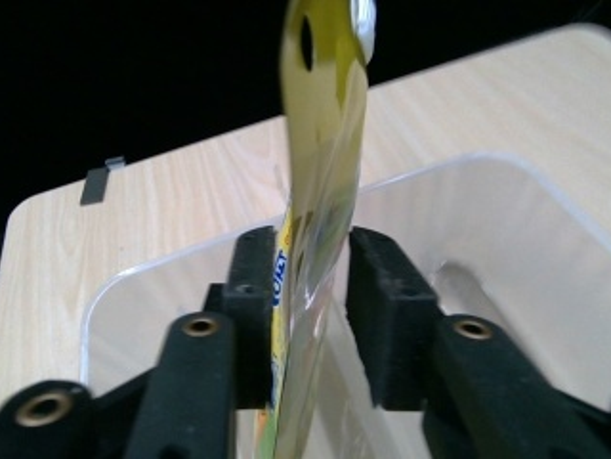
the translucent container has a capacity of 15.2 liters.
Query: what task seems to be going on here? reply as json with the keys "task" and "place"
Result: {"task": "picking up or placing a packaged item", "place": "a plastic bin on a table"}
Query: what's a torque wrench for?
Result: it's for tightening bolts or nuts to a specific torque so they're not too loose or too tight.
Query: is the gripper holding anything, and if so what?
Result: yes, it's holding a thin, flat package with yellow and clear plastic, seen edge-on.
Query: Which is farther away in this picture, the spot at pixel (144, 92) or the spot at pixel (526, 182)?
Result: Farther: the spot at pixel (144, 92)
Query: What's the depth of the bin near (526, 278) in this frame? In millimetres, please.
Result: Maybe 244 millimetres.
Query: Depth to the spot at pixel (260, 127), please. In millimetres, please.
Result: The camera is 401 millimetres from the spot at pixel (260, 127).
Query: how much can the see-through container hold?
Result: it can hold 15.2 liters.
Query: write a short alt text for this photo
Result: a black gripper with a yellow and clear plastic package between its jaws, over a translucent bin on a light wood table.
